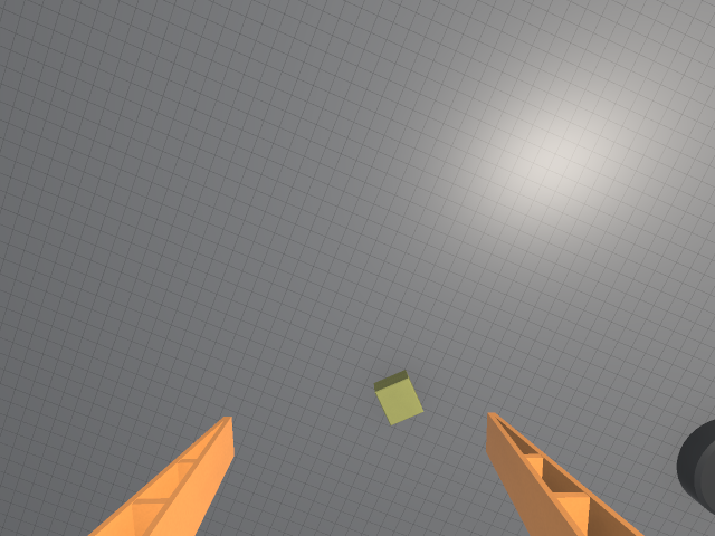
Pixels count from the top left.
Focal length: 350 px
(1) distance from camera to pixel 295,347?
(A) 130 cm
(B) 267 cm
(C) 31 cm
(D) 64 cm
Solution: C
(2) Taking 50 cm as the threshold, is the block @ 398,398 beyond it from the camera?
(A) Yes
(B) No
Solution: B
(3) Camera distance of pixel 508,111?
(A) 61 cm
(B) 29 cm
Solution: B
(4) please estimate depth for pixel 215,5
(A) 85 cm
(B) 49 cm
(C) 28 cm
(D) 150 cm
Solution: C
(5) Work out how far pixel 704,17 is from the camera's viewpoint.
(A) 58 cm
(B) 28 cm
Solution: B
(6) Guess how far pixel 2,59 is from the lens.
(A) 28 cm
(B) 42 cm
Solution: A
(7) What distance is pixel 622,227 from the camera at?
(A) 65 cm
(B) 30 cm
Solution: B
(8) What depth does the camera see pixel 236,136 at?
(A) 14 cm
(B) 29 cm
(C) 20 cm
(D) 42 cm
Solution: B
